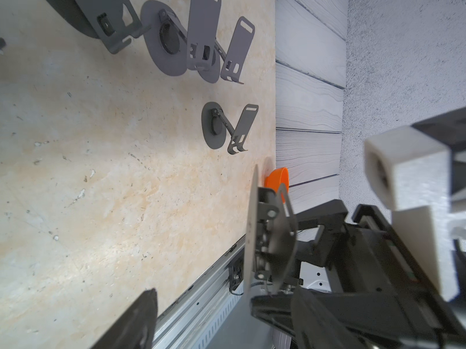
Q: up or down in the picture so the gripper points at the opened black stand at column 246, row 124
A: Up.
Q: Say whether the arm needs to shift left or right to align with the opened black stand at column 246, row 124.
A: Right.
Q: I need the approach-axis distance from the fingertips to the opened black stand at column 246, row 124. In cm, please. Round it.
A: 30 cm.
